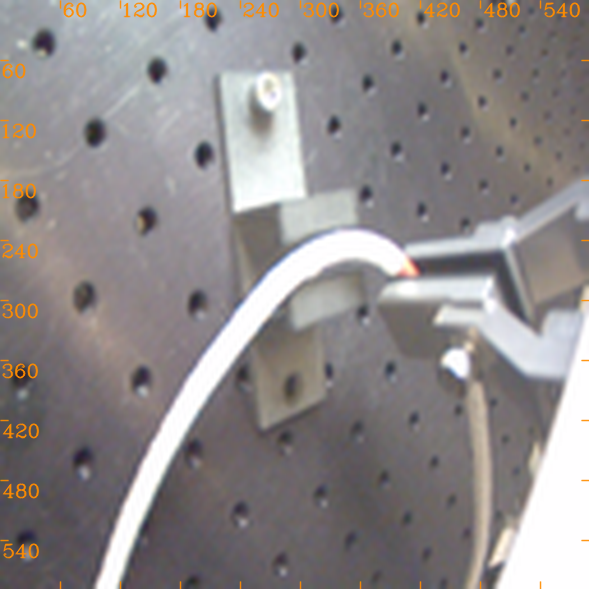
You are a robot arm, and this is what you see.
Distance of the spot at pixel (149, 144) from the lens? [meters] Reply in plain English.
It's 0.131 m away.

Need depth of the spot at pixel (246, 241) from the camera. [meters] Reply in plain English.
Maybe 0.145 m.

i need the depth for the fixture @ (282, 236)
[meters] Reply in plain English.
Around 0.127 m.

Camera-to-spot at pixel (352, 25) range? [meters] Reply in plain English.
About 0.178 m from the camera.

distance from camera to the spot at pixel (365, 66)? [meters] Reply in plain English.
Roughly 0.182 m.

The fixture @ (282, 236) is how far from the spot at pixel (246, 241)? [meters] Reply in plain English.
It comes to 0.022 m.

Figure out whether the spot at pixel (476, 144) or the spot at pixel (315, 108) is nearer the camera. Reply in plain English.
The spot at pixel (315, 108), I think.

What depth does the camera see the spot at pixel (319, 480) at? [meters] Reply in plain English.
Approximately 0.171 m.

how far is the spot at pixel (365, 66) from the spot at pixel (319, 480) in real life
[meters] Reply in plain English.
Straight line: 0.121 m.

